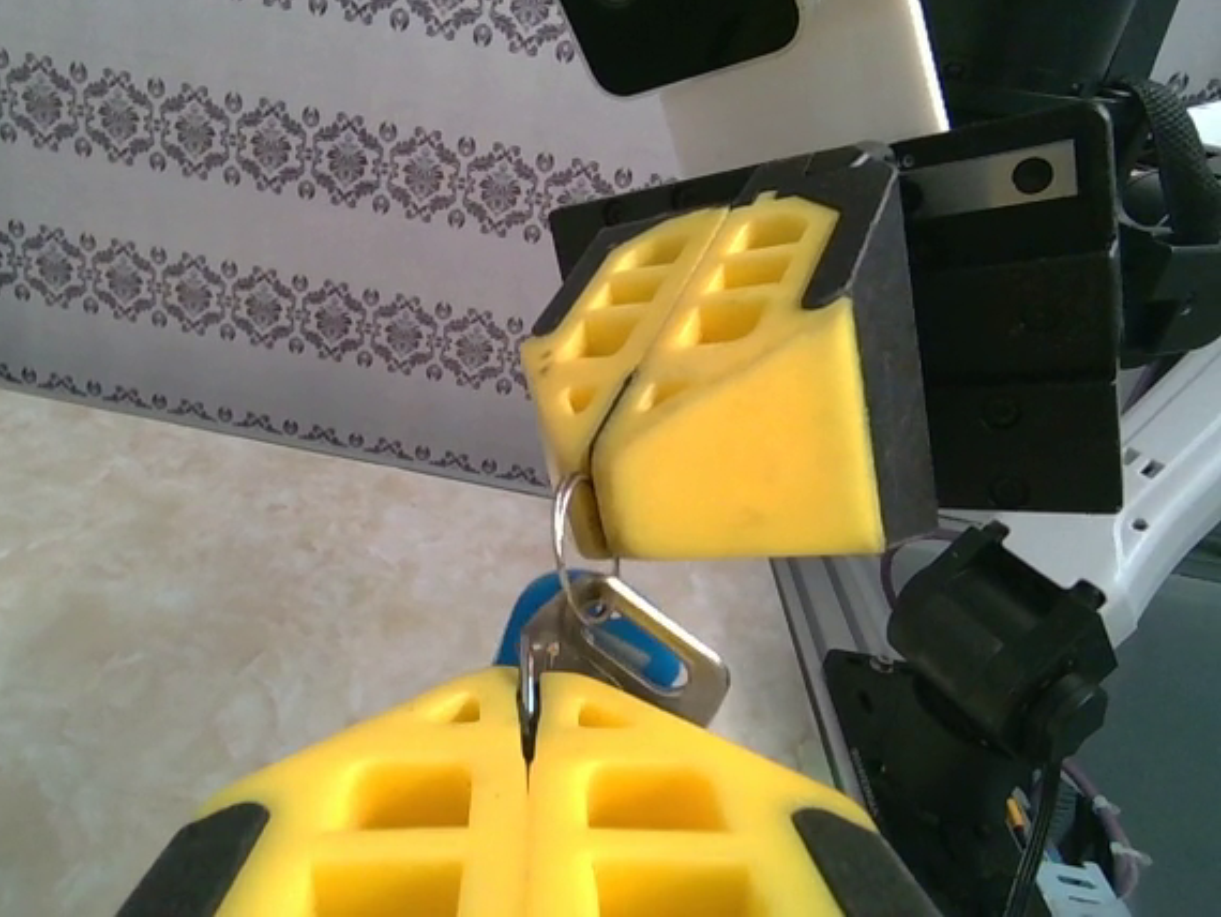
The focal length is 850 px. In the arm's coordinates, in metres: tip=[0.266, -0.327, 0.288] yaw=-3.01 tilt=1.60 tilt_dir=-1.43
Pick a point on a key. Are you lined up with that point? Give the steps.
Key: at (624, 643)
Going straight down, the gripper lands: below the picture
Gap right in the picture ~ 0.012 m
Gap up in the picture ~ 0.014 m
Picture right, in the arm's axes = (cos(yaw), sin(yaw)) = (cos(-3.01), sin(-3.01)) = (-0.991, -0.131)
Picture up, in the arm's axes = (-sin(yaw), cos(yaw)) = (0.131, -0.991)
Move = gap right * picture right + gap up * picture up = 0.012 * (-0.991, -0.131) + 0.014 * (0.131, -0.991) = (-0.010, -0.015) m
New position = tip + move = (0.266, -0.327) + (-0.010, -0.015) = (0.256, -0.342) m
Distance to move = sqrt((-0.010)**2 + (-0.015)**2) = 0.018 m
Lined up (within 0.02 m)? 0.018 < 0.02, so yes
